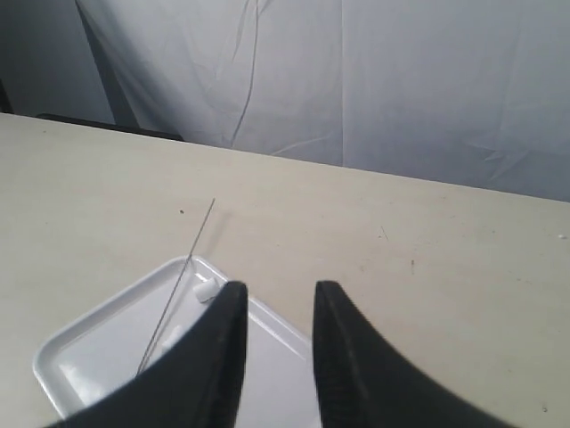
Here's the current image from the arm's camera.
Q: Check which of pixel (512,19) and pixel (515,344) is farther from the camera.
A: pixel (512,19)
Q: Tell me how far into the scene pixel (465,382) sits, measured from the camera. Use inches. Roughly is fine. Say it as you would aloud.
A: fifteen inches
Q: Please report the distance between the lens and pixel (555,255). Use inches. Roughly is fine. Say it as you would aloud.
A: twenty inches
Q: How far does the camera sit from pixel (297,191), in inches? Roughly is fine. Say it as you would aloud.
A: twenty-five inches
Q: Assess if pixel (473,332) is at a larger distance from the camera than pixel (96,203).
A: nope
